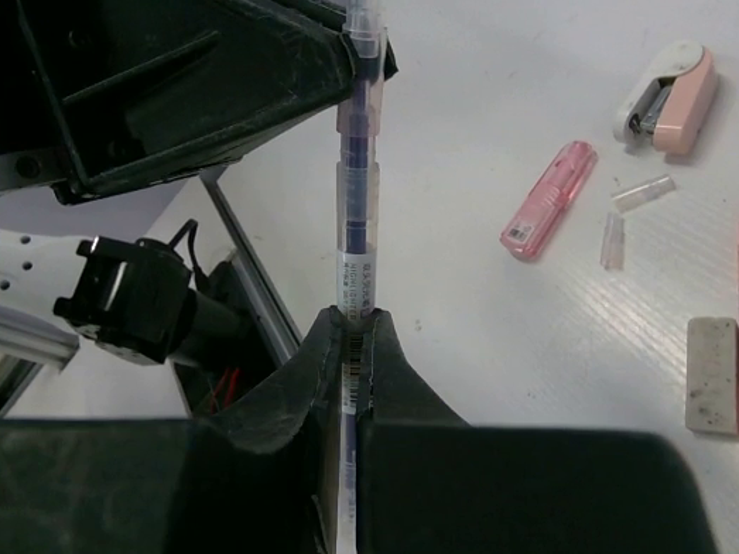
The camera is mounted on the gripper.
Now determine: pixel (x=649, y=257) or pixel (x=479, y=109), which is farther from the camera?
The more distant is pixel (x=479, y=109).
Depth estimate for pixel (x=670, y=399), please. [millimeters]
It's roughly 270 mm from the lens.
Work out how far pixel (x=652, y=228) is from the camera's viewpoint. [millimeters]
Maybe 308 mm.
